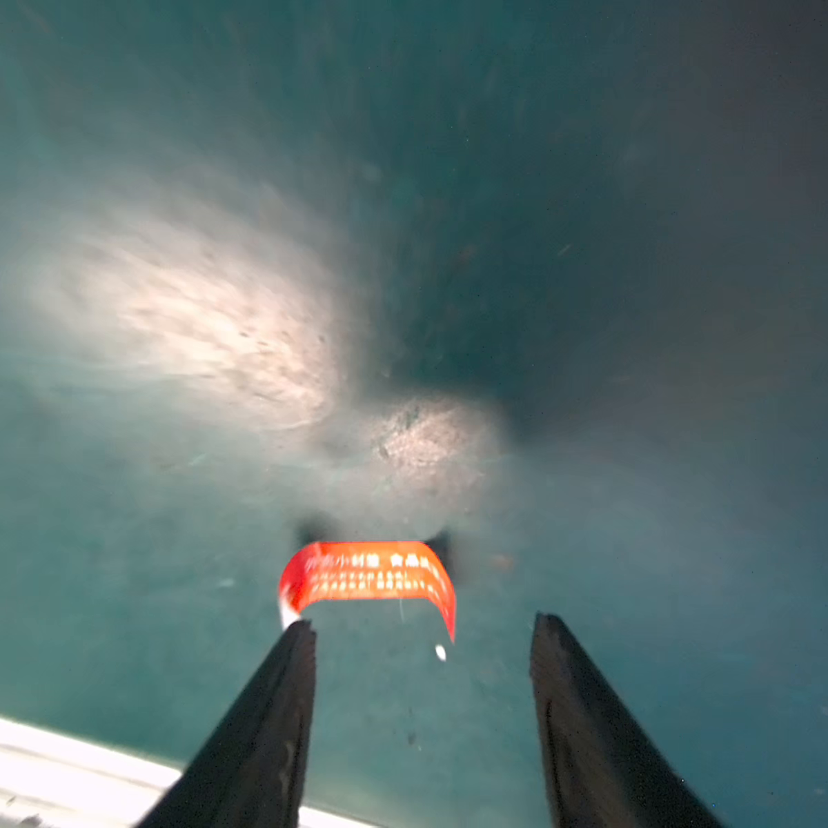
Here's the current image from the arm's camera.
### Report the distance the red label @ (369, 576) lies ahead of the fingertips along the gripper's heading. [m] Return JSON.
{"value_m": 0.040}

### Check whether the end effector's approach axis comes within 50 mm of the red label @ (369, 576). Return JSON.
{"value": true}

